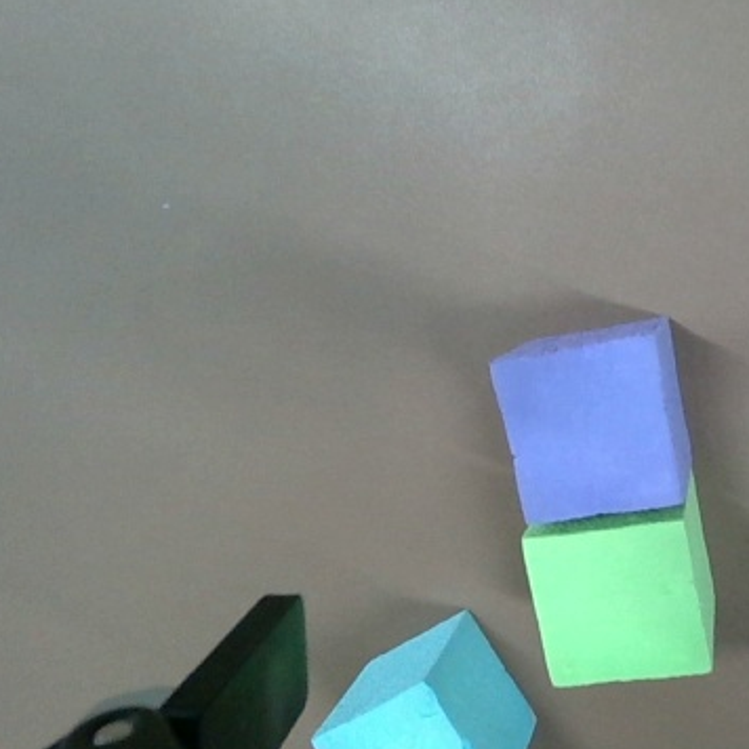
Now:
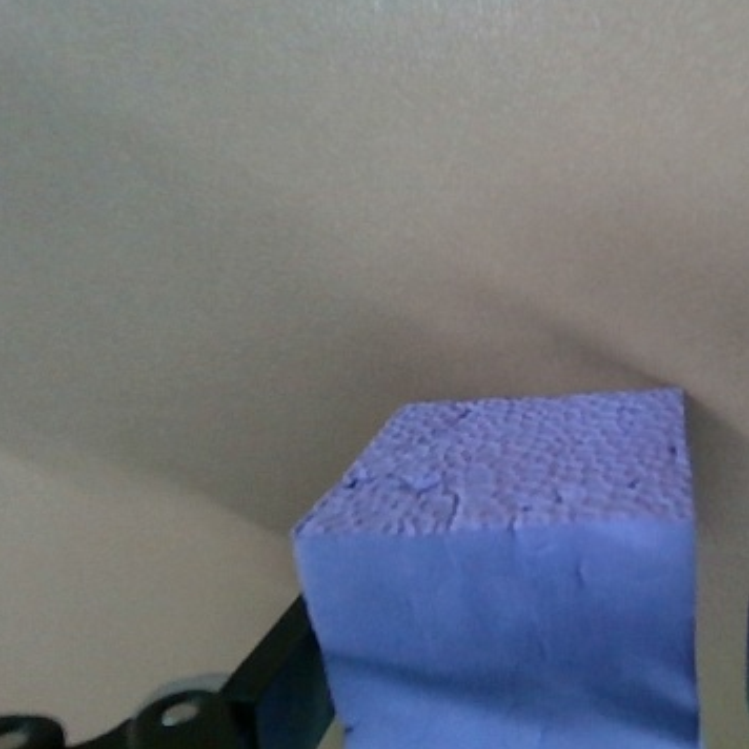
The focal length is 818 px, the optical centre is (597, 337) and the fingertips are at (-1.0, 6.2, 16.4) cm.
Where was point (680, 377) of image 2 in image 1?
[666, 315]
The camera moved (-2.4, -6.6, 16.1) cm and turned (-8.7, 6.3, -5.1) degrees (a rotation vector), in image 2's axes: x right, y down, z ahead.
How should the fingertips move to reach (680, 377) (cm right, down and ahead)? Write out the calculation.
Match in image 1: (666, 315)
Lens distortion: small
Without the rotation = (666, 315) rotated by (8.7, -6.3, 5.1) degrees = (583, 192)
Disparity in y = 192 - 377 = -185 px
Pixels from centre = 192 - 337 = -145 px
Depth = (focal length * move down - pixels from centre * move ahead) / disparity = (818 * (-6.6) - (-145) * 16.1) / (-185) = (-5398.8 - (-2334.5)) / (-185) = -3064.3 / (-185) = 16.6 cm
Right of the camera = (x - centre x) * depth / focal length = (680 - 597) * 16.6 / 818 = 1.7 cm
Down from the camera = (y - centre y) * depth / focal length = (377 - 337) * 16.6 / 818 = 0.8 cm
From the fingertips = (right, down, depth) - fingertips = (1.7, 0.8, 16.6) - (-1.0, 6.2, 16.4) = (2.7, -5.4, 0.2) cm
Would the fingertips close on that exact spot? no
